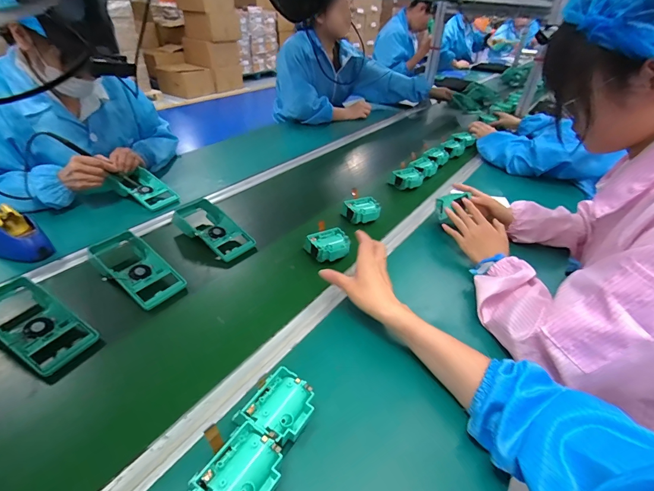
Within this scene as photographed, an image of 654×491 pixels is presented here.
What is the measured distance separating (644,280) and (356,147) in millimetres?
1821

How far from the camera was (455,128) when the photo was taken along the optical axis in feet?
5.767

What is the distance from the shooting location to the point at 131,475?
0.368m

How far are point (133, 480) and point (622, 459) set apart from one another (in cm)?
46.2

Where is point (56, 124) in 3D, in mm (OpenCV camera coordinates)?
(-657, -294, 828)

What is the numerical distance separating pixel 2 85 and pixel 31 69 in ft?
0.242

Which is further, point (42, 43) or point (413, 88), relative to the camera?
point (413, 88)

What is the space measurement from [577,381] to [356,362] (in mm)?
280

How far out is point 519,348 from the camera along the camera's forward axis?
1.571 ft

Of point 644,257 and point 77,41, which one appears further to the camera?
point 77,41

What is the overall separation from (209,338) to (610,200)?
0.628 metres

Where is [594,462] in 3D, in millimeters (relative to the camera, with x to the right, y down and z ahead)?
(225, 182, 287)

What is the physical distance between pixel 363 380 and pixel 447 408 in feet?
0.368

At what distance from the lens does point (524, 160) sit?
1060 mm

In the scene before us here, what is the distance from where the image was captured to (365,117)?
149.3cm

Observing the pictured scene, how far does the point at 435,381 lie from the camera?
1.520 ft

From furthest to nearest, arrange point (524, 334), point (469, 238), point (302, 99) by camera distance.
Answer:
point (302, 99) > point (469, 238) > point (524, 334)

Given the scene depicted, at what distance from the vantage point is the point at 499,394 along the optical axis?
372 millimetres

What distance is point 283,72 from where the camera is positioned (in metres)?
1.348

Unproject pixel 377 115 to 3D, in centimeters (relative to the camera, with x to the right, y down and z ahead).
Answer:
(27.4, -70.8, 184.9)

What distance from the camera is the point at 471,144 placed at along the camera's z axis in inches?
49.21

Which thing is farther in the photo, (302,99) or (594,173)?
(302,99)

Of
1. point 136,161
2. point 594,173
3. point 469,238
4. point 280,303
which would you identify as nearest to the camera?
point 280,303
